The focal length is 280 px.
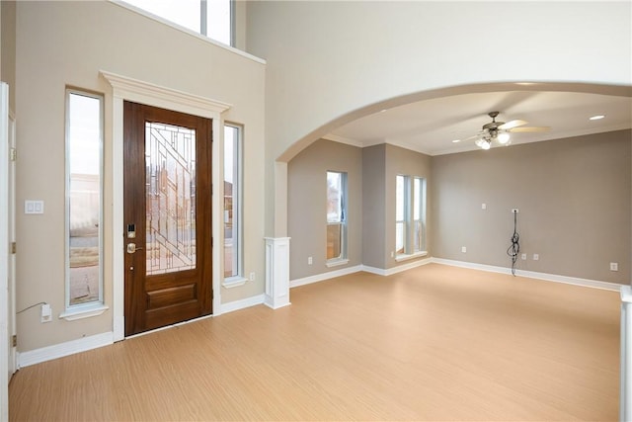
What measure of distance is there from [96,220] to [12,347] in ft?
3.74

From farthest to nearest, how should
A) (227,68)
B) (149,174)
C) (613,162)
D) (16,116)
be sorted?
(613,162)
(227,68)
(149,174)
(16,116)

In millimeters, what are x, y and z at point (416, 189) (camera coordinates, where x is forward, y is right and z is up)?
(6836, 2429, 527)

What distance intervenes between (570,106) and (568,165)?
1993 millimetres

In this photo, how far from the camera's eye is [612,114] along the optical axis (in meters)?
4.04

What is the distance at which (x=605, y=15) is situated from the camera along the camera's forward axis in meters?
1.66

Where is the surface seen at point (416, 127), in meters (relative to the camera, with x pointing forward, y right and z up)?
(4.80, 1.71, 1.41)

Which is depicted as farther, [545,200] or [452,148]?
[452,148]

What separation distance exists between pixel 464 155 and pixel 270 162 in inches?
190

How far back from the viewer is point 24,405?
1916 mm

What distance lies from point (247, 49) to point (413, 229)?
486 centimetres

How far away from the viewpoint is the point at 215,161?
3424 millimetres

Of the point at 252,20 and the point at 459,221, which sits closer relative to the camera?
the point at 252,20

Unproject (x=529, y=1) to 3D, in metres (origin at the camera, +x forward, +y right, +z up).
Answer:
(1.89, 1.43, 1.40)

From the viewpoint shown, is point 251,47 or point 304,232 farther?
point 304,232

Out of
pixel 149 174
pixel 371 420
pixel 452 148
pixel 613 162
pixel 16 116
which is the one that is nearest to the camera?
pixel 371 420

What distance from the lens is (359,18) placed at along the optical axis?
2.87 m

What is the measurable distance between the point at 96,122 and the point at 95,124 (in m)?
0.02

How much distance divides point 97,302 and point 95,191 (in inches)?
43.3

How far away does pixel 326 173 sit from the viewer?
5.31m

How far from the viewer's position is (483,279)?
544 centimetres

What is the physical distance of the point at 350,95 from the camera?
2930 mm

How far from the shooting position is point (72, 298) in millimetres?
2678
